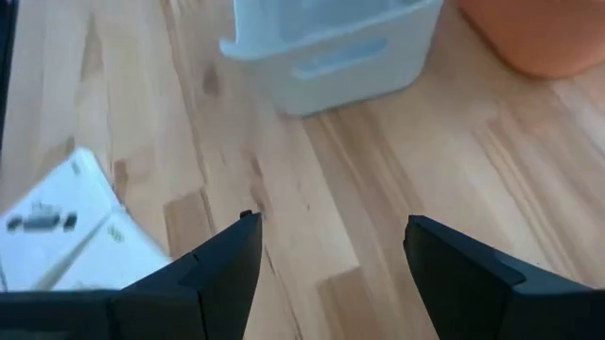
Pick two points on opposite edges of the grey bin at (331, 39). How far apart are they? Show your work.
Physical size ≈ 13.2 cm
Edges: (226, 57), (425, 57)
Apparent size = 425 − 226 = 199 px
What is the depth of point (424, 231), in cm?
8.9
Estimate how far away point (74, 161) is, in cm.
27.5
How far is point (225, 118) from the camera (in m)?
0.270
